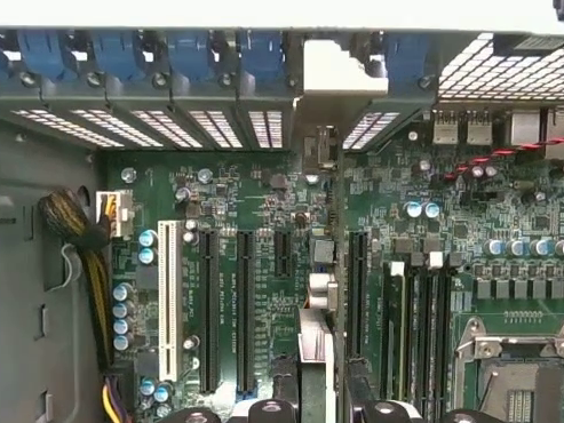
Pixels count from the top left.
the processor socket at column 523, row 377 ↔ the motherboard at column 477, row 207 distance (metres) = 0.10
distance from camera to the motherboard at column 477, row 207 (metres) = 0.25
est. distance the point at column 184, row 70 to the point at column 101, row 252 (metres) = 0.13
